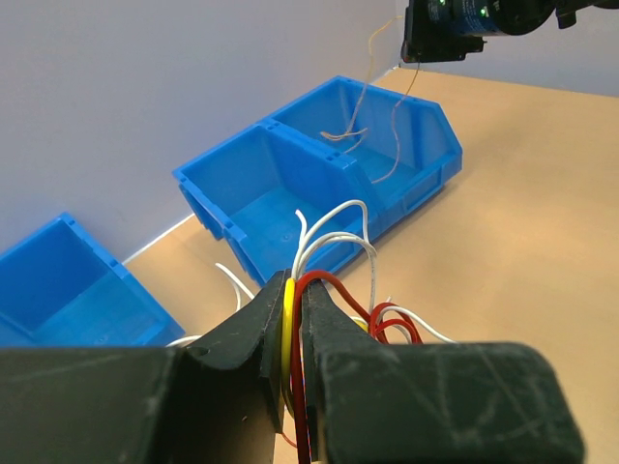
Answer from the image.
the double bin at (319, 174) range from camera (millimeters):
475
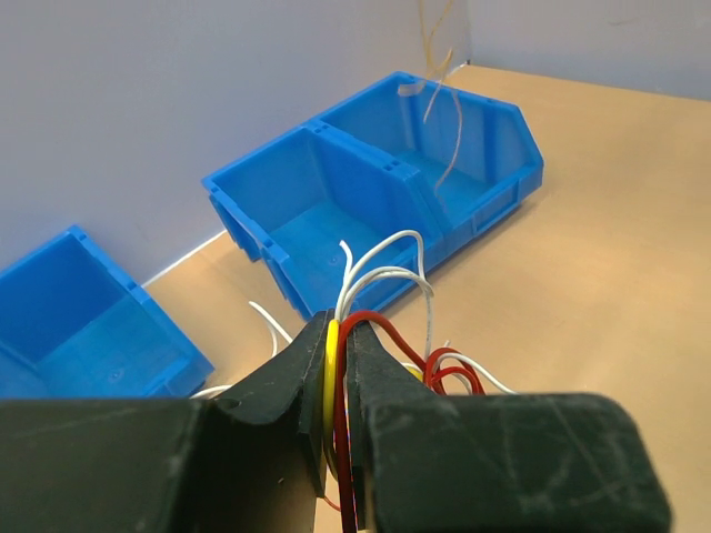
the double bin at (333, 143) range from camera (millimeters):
491
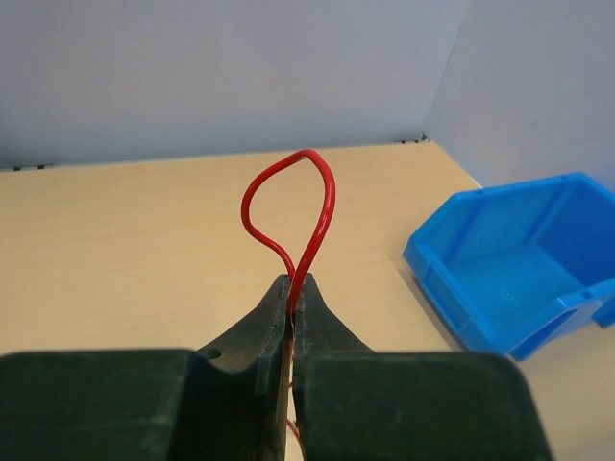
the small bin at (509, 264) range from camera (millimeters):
486
